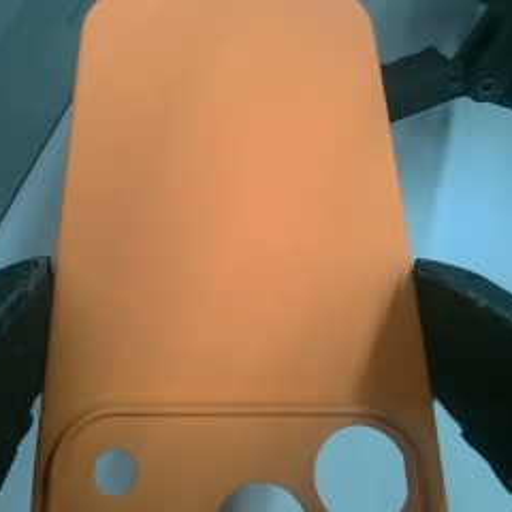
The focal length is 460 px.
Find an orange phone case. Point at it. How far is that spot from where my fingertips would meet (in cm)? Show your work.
Where the fingertips would meet: pixel (229, 286), depth ≈ 11.4 cm
Orange phone case: pixel (235, 346), depth ≈ 8.1 cm
Forward = object depth - fingertip depth = 8.1 - 11.4 = -3.3 cm
Right of the fingertips ≈ -0.2 cm
Down from the fingertips ≈ 0.8 cm
Total distance = sqrt(forward^2 + right^2 + down^2) = sqrt((-3.3)^2 + (-0.2)^2 + 0.8^2) = 3.4 cm
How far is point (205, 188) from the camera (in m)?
0.091
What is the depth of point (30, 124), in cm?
18.0
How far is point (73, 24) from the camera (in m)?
0.198
